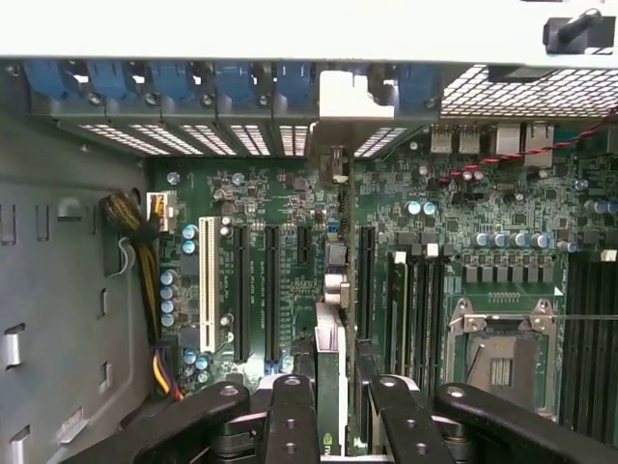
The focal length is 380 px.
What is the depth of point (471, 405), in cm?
9.4
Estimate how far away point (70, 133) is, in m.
0.161
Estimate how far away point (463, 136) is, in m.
0.232
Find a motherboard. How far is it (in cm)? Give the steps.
Position in the image: (481, 261)
Endpoints: (161, 285), (610, 285)
Apparent size = 610 - 161 = 449 px
Physical size ≈ 30.1 cm
Distance = focal length * physical size / apparent size = 380 * 30.1 / 449 = 25.5 cm
